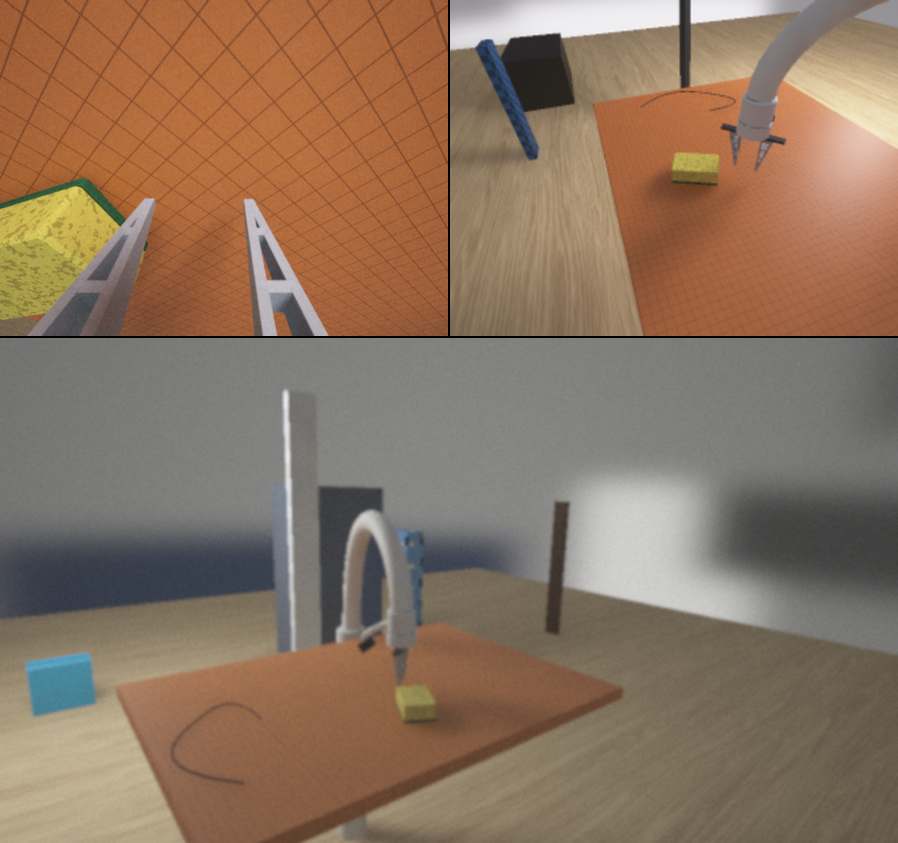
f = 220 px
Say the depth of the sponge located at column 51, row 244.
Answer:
About 93 millimeters.
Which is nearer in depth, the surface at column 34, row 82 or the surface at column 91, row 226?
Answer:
The surface at column 34, row 82.
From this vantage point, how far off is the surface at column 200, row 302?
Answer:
About 213 millimeters.
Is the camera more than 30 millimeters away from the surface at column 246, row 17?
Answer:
Yes.
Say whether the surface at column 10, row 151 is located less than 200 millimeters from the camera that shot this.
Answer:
Yes.
